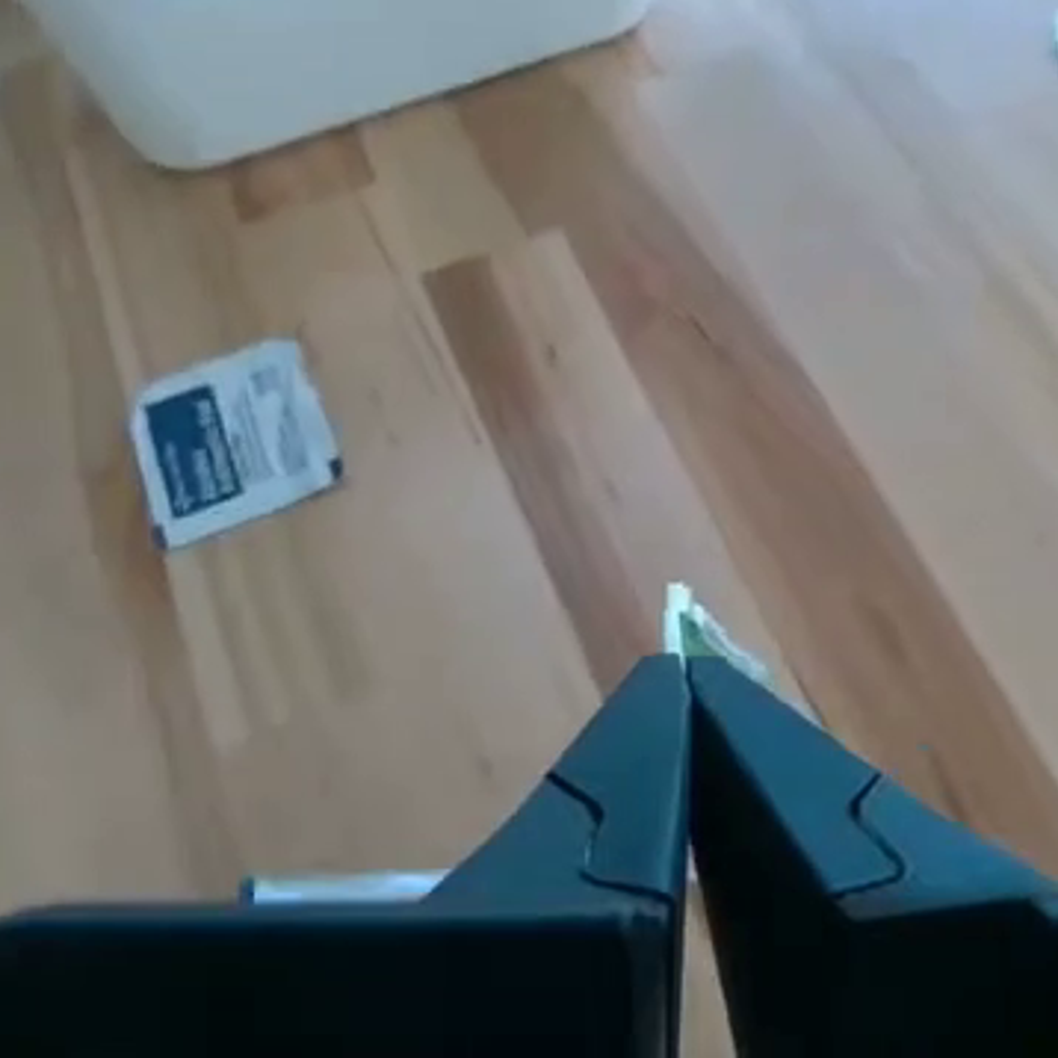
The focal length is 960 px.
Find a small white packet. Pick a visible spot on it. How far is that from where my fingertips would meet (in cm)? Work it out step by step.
Where the fingertips would meet: pixel (694, 689), depth ≈ 10.9 cm
Small white packet: pixel (234, 438), depth ≈ 25.8 cm
Ahead = object depth - fingertip depth = 25.8 - 10.9 = 14.9 cm
Right of the fingertips ≈ -10.9 cm
Down from the fingertips ≈ -4.2 cm
Straight-line distance = sqrt(ahead^2 + right^2 + down^2) = sqrt(14.9^2 + (-10.9)^2 + (-4.2)^2) = 18.9 cm
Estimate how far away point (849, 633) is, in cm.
23.4
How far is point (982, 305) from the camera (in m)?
0.275
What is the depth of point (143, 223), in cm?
29.0
